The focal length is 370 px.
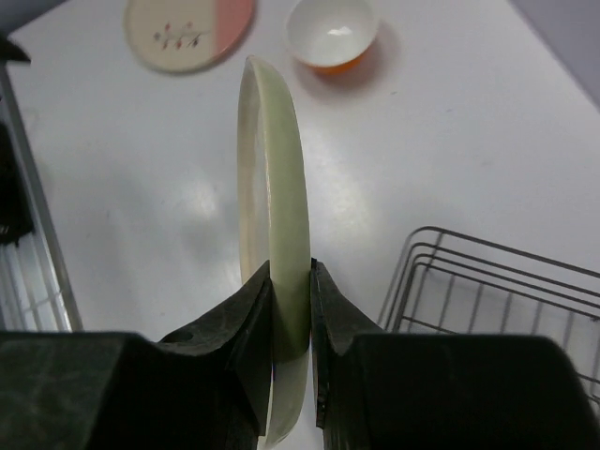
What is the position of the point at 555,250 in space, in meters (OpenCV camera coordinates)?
(0.275, 0.031, 0.405)

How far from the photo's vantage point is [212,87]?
52.8 centimetres

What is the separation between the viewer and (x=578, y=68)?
42.8 centimetres

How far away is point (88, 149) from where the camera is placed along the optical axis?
0.54 m

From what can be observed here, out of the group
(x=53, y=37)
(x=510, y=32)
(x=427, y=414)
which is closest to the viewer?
(x=427, y=414)

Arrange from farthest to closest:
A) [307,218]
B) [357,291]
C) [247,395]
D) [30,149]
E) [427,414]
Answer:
[30,149] → [357,291] → [307,218] → [247,395] → [427,414]

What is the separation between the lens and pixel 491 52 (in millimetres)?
467

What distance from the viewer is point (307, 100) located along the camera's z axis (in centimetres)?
49.8

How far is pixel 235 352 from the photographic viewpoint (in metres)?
0.07

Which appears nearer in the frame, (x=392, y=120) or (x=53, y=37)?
(x=392, y=120)

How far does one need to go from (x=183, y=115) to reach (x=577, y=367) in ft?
1.86

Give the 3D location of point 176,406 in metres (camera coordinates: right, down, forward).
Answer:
(-0.016, 0.023, 0.045)

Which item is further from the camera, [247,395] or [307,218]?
[307,218]

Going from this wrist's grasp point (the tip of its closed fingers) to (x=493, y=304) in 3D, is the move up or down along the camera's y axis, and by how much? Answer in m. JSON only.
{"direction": "down", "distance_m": 0.071}

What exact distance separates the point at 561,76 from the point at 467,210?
20.5 cm

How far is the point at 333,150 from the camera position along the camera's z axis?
1.561 feet

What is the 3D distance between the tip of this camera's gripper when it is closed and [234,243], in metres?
0.33

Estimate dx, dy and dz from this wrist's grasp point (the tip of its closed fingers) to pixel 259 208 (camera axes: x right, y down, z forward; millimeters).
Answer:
(-27, -28, 95)

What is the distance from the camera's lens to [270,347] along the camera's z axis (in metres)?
0.11

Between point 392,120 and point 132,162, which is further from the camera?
point 132,162

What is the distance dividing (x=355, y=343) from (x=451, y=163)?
17.83 inches

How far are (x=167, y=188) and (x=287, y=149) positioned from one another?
42.3cm

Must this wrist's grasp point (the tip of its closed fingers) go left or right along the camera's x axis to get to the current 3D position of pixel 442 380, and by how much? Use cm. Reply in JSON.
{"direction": "right", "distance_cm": 1.7}

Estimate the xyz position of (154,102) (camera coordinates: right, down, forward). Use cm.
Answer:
(-22.5, -17.7, 54.0)

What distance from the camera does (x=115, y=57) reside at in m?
0.57

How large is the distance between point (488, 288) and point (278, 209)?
0.37 meters

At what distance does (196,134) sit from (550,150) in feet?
1.48
